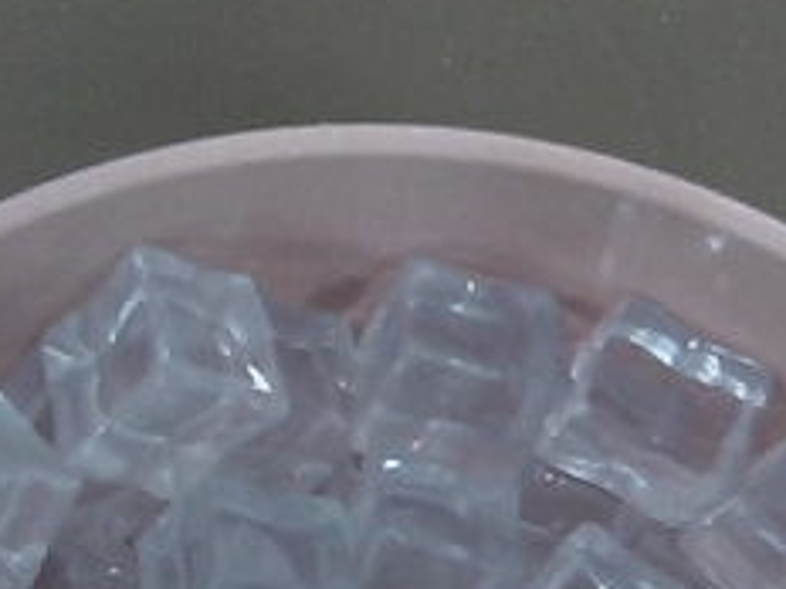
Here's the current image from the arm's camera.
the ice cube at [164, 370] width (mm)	34
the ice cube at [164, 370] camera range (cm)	21.3
